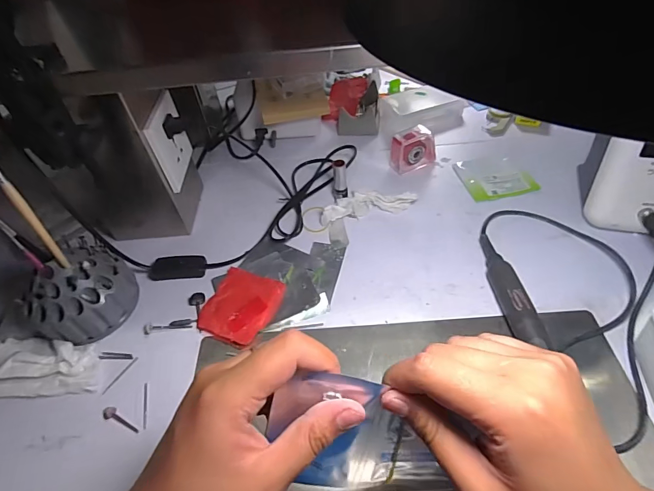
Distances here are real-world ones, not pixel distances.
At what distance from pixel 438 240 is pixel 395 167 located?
0.137m

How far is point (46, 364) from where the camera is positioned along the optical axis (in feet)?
1.290

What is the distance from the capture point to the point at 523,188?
20.38 inches

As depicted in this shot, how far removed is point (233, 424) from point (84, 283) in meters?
0.281

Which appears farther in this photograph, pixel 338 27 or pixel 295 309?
pixel 338 27

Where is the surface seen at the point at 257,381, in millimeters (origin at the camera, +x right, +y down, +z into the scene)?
(-36, 70, 203)

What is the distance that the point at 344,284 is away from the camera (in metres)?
0.441

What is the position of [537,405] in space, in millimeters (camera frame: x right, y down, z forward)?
(97, 73, 182)

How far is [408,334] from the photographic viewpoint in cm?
39.6

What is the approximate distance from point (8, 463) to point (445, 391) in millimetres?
385

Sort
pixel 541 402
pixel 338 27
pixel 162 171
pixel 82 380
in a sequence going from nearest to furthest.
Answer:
pixel 541 402 → pixel 82 380 → pixel 162 171 → pixel 338 27

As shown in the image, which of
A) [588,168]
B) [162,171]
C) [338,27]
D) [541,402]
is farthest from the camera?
[338,27]

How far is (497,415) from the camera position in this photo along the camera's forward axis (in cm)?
18.4

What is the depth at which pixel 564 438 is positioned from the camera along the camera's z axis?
18.1 centimetres

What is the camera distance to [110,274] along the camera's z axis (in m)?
0.415

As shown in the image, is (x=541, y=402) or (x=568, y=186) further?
(x=568, y=186)

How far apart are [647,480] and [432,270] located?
0.243 m

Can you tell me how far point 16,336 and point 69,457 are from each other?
158mm

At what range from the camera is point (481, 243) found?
1.511ft

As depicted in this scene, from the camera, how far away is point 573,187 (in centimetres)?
50.4

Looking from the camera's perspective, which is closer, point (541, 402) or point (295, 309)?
point (541, 402)

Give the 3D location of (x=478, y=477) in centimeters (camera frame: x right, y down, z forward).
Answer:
(7.4, 11.4, 19.4)

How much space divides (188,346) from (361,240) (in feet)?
0.747
